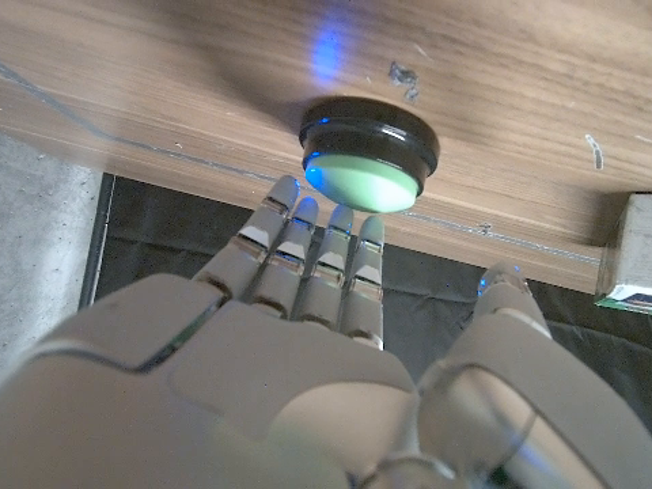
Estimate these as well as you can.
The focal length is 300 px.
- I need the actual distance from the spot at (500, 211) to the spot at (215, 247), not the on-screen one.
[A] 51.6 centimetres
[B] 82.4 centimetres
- A
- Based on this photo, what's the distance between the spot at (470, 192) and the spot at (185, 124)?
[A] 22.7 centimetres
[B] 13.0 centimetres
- A
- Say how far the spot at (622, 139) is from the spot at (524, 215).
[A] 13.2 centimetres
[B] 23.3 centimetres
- A
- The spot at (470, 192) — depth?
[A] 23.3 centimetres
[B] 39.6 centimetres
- A
